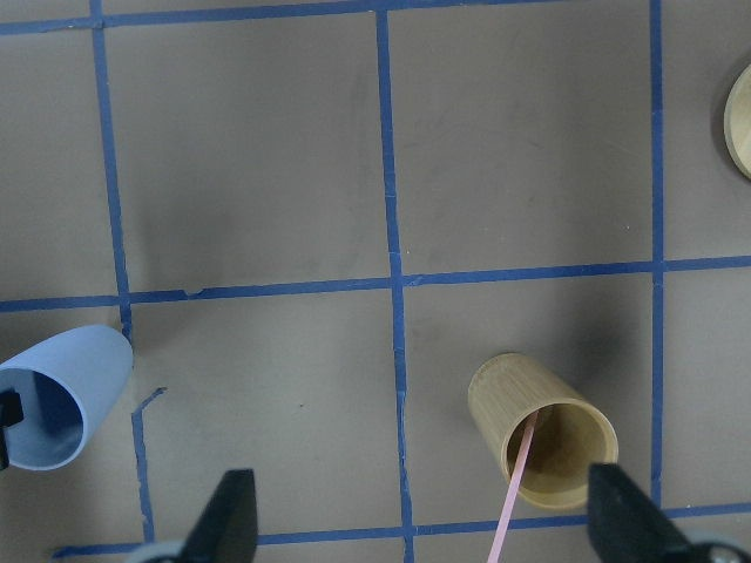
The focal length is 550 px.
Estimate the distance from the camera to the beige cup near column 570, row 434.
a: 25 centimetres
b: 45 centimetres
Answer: b
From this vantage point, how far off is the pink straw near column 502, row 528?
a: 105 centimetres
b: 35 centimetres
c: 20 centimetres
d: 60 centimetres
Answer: b
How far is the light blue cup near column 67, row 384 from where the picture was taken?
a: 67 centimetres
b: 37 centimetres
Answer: b
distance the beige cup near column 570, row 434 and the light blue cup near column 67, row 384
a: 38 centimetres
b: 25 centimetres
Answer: a
